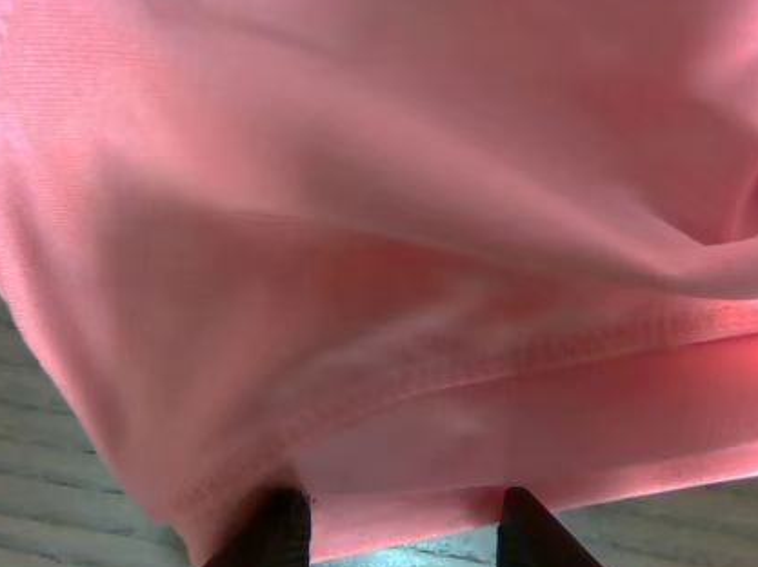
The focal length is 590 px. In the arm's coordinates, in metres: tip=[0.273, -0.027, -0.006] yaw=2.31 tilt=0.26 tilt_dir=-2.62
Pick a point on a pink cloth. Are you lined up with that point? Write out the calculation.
Pink cloth: pixel (426, 242)
Going straight down, the gripper lands at: (385, 509)
Offset right in the image ≈ 0.005 m
Offset up in the image ≈ 0.044 m
Image right, in the arm's axes = (cos(yaw), sin(yaw)) = (cos(2.31), sin(2.31)) = (-0.674, 0.739)
Image up, in the arm's axes = (-sin(yaw), cos(yaw)) = (-0.739, -0.674)
Move = offset right × image right + offset up × image up = 0.005 × (-0.674, 0.739) + 0.044 × (-0.739, -0.674) = (-0.036, -0.026) m
Goal = tip + move = (0.273, -0.027) + (-0.036, -0.026) = (0.237, -0.053) m
Distance to move = √((-0.036)² + (-0.026)²) = 0.044 m
Lined up (within 0.02 m)? 0.044 ≥ 0.02, so no
